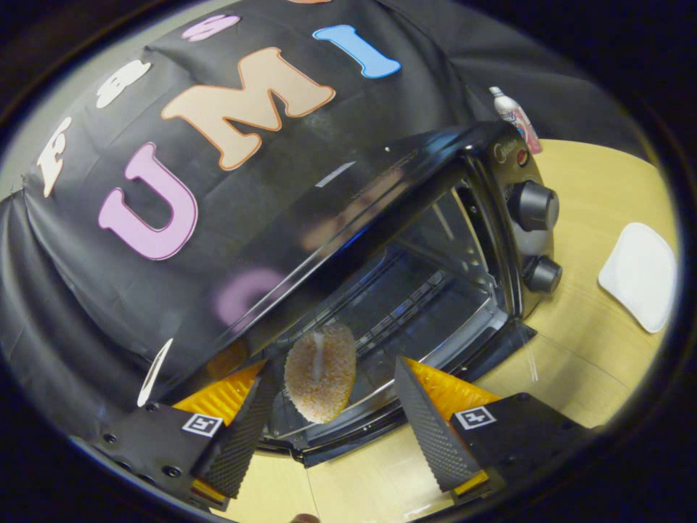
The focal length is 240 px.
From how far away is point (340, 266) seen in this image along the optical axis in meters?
0.09

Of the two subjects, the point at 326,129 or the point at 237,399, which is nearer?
the point at 237,399

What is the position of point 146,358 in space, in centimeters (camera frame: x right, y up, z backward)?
(-71.2, -38.7, -54.0)

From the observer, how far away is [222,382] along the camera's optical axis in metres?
0.10

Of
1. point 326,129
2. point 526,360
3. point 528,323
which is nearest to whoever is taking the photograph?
point 526,360

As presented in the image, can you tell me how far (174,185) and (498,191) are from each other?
0.59m

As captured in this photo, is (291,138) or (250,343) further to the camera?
(291,138)

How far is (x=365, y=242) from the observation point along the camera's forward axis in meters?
0.09

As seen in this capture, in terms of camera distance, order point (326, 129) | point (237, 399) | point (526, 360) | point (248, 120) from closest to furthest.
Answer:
point (237, 399)
point (526, 360)
point (248, 120)
point (326, 129)

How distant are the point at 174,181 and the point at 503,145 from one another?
0.60 m

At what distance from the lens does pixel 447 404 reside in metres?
0.08

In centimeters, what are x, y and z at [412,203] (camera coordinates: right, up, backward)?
(2.7, 2.8, -9.5)

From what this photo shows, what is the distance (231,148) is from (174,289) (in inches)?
17.33

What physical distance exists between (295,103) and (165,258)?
0.54m

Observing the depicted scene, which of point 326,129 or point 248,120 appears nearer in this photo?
point 248,120

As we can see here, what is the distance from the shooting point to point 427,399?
84 mm

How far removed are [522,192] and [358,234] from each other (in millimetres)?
102

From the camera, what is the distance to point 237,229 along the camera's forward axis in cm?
51.0

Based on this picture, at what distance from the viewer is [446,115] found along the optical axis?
1.768 ft

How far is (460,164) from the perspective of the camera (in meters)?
0.10

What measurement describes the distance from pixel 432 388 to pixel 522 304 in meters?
0.13

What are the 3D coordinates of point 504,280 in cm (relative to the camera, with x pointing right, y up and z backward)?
(12.0, -1.5, -15.4)

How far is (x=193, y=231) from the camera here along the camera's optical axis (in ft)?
1.57
